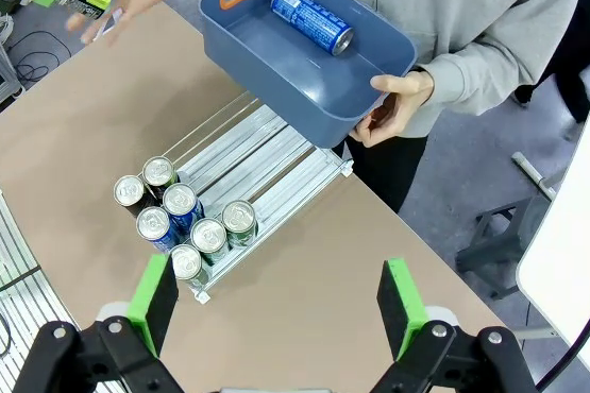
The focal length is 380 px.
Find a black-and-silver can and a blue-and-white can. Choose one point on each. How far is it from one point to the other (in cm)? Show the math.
Black-and-silver can: pixel (209, 235), depth ≈ 54.6 cm
Blue-and-white can: pixel (183, 205), depth ≈ 55.9 cm
Offset in the image plane ≈ 5.9 cm
Depth offset = 55.9 − 54.6 = 1.3 cm
Straight-line distance = √(offset in the image plane² + depth offset²) = √(5.9² + 1.3²) = 6.0 cm
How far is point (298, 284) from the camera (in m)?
0.655
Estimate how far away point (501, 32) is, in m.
0.489
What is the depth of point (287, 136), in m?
0.767
